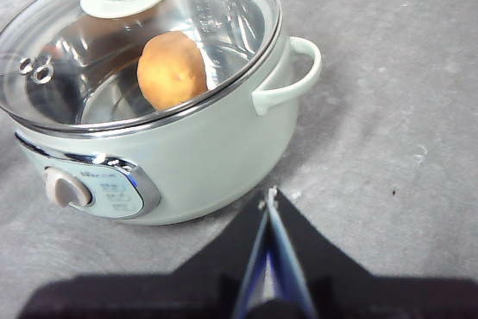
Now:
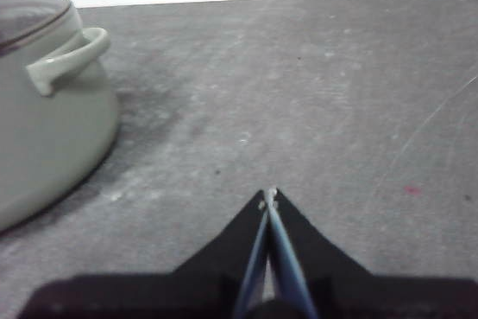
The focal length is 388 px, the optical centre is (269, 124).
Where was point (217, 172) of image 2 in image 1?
[393, 192]
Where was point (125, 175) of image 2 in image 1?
[301, 171]
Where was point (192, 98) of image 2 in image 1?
[360, 83]
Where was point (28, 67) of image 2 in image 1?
[252, 94]
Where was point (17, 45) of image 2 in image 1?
[246, 74]
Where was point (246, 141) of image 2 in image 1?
[423, 157]
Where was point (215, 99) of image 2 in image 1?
[384, 89]
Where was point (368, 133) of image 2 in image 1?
out of view
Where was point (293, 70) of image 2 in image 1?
[476, 64]
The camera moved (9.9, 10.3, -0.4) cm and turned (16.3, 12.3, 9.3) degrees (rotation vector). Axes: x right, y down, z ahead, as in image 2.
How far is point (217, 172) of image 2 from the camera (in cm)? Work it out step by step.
Match in image 1: (393, 192)
Lens distortion: small
With the camera's turn undone = (393, 192) rotated by (-16.3, -12.3, -9.3) degrees = (331, 293)
Disparity in y = 293 - 172 = 121 px
Pixels from centre = 293 - 124 = 169 px
Depth = (focal length * move down - pixels from centre * move ahead) / disparity = (388 * 10.3 - 169 * (-0.4)) / 121 = (3996.4 - (-67.6)) / 121 = 4064 / 121 = 33.6 cm
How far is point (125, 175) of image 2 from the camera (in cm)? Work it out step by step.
Match in image 1: (301, 171)
Lens distortion: small
With the camera's turn undone = (301, 171) rotated by (-16.3, -12.3, -9.3) degrees = (234, 291)
Disparity in y = 291 - 175 = 116 px
Pixels from centre = 291 - 124 = 167 px
Depth = (focal length * move down - pixels from centre * move ahead) / disparity = (388 * 10.3 - 167 * (-0.4)) / 116 = (3996.4 - (-66.8)) / 116 = 4063.2 / 116 = 35.0 cm
